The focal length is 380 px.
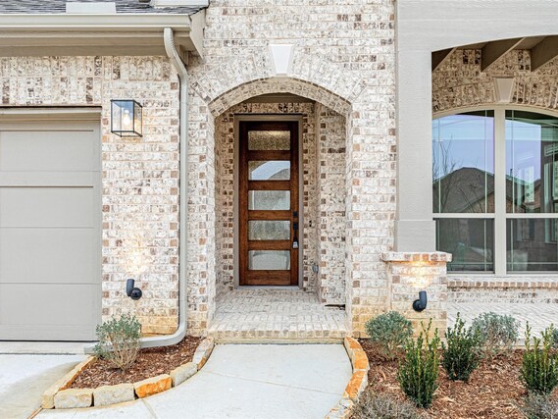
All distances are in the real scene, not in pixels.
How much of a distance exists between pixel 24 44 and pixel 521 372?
485 cm

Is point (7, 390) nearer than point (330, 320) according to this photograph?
Yes

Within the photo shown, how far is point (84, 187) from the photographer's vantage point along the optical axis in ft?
12.6

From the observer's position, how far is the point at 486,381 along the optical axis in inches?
113

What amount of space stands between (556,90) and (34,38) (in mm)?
5693

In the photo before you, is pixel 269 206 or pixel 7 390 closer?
pixel 7 390

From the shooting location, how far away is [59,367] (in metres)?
3.25

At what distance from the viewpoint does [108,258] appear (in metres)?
3.61

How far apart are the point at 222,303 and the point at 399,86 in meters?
3.12

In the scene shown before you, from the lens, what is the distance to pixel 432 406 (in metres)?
2.50

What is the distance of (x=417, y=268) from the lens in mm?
3547

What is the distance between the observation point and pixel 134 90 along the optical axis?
3615mm

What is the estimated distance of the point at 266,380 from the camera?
9.77 ft

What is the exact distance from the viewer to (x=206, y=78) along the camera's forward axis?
12.1 feet

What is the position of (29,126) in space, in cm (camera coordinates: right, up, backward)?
(-251, 84, -382)

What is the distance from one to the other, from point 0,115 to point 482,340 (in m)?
4.83

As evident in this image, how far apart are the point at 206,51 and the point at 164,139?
3.14 feet

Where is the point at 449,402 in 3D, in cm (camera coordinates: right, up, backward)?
(114, -129, -257)

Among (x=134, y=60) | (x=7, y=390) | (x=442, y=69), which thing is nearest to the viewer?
(x=7, y=390)

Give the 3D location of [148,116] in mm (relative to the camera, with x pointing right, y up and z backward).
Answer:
(-1236, 882, -3609)

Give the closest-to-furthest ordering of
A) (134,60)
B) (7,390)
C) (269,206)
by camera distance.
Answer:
(7,390) < (134,60) < (269,206)

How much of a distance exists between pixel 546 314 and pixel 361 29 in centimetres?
365
